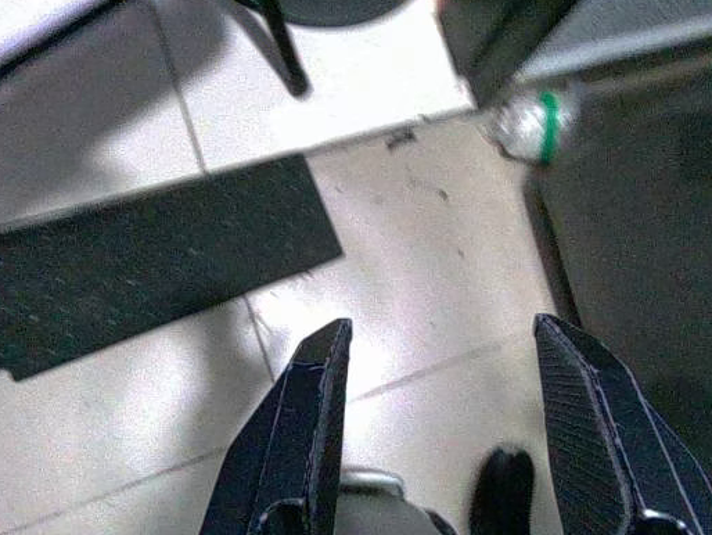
> What distance is the pale tiled floor seen at (385, 297) from the camera at? Round it.
It's about 69 cm away.
> Report the depth value at the spot at (274, 257). Round it.
The camera is 66 cm from the spot at (274, 257).
> Guess how far the spot at (434, 65) is from the lens. Round it.
72 cm, roughly.
